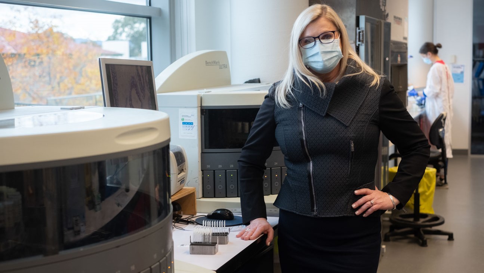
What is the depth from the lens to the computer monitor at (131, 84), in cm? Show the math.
Edge pixels: (101, 83), (155, 83)
True size across the view ≈ 18.9 cm
Apparent size = 155 - 101 = 54 px
Focal length ≈ 480 px
Distance = focal length × true size / apparent size = 480 × 18.9 / 54 = 168.0 cm
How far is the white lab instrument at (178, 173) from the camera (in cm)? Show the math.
Edge pixels: (173, 144), (175, 193)
True size across the view ≈ 19.2 cm
Apparent size = √((175 - 173)² + (193 - 144)²) = 49 px
Distance = focal length × true size / apparent size = 480 × 19.2 / 49 = 188.1 cm
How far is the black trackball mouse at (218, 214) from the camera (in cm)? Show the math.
Edge pixels: (206, 216), (234, 216)
True size across the view ≈ 11.0 cm
Apparent size = 234 - 206 = 28 px
Distance = focal length × true size / apparent size = 480 × 11.0 / 28 = 188.6 cm
